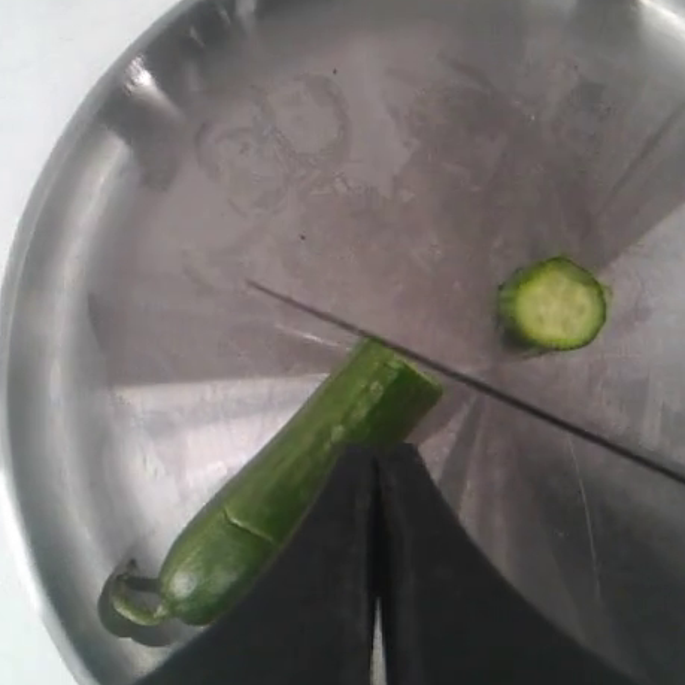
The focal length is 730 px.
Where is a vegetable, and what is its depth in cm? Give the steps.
Position in the image: (372, 402)
Edge pixels: (139, 623), (409, 365)
Span in the image = √((409 - 139)² + (623 - 365)²) = 373 px
Actual span ≈ 9.8 cm
Distance = focal length · actual span / span in the image = 730 · 9.8 / 373 = 19.2 cm
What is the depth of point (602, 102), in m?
0.24
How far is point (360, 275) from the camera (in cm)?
22.0
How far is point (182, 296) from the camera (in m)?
0.21
